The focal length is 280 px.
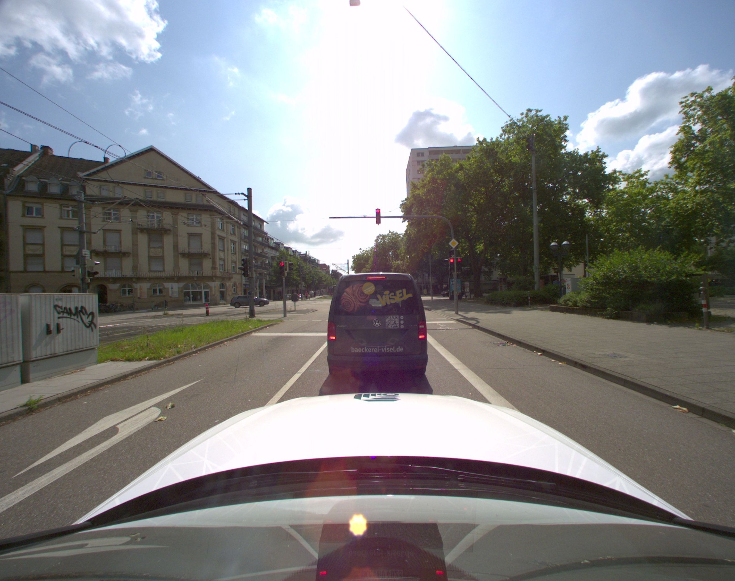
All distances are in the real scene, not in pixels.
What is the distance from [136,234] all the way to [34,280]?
12.6 metres

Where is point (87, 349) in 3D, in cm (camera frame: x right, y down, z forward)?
(-561, 118, 541)

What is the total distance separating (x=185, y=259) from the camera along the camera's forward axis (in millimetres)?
43040

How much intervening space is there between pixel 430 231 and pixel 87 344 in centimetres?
2963

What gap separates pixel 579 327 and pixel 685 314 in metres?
3.69

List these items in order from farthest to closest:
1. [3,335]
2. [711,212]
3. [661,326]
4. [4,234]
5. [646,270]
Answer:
[4,234] > [711,212] > [646,270] > [661,326] > [3,335]

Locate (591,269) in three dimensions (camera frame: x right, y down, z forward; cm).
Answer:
(890, -77, 1119)

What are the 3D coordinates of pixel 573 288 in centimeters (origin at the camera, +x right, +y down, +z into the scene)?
(1007, 0, 1376)

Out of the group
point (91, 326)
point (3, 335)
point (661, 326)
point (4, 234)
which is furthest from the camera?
point (4, 234)

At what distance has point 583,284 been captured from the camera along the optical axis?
11432 millimetres

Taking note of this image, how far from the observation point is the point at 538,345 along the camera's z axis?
6.55 meters

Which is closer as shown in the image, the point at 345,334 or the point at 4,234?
the point at 345,334

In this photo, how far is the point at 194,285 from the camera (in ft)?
143

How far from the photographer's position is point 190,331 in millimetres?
9070

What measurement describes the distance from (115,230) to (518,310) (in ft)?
171

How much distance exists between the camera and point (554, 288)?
1767cm

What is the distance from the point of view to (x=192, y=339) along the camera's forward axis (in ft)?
24.5

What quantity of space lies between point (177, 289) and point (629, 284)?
168ft

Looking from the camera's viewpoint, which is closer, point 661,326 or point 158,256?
point 661,326

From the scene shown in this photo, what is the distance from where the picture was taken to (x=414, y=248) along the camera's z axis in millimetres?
35635

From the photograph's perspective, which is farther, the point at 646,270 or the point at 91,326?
the point at 646,270

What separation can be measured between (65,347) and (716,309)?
20.0 metres

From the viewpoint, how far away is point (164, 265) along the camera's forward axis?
41920 mm
